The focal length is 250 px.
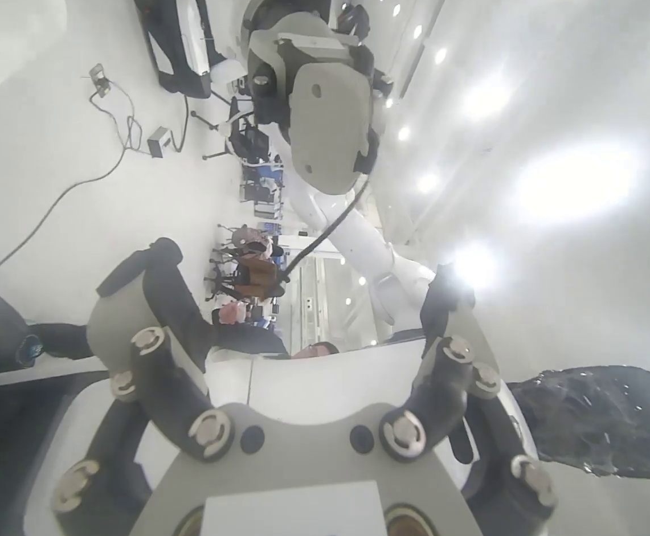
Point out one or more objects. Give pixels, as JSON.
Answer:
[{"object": "zip tie", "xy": [330, 228]}]

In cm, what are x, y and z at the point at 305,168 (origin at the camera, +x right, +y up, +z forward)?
(-1.1, 5.6, 14.0)

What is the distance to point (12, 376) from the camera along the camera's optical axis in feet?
1.272

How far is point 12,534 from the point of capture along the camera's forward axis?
0.226 m

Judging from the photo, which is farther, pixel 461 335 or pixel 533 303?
pixel 533 303

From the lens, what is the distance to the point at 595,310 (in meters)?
3.140

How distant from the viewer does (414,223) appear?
5604mm

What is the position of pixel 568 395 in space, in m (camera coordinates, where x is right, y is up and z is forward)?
(0.404, -0.209, 0.453)

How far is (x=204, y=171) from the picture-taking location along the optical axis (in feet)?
9.436

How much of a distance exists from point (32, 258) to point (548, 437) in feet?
5.382

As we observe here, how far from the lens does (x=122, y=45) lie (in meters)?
1.327

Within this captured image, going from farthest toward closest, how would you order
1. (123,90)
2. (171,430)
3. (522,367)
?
(522,367) → (123,90) → (171,430)

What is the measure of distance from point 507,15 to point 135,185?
5.209 meters

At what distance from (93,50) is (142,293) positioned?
1.859 meters

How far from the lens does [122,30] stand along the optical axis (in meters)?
1.321

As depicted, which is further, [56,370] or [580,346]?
[580,346]

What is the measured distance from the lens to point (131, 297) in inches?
3.10

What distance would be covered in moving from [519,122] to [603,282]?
2.302m
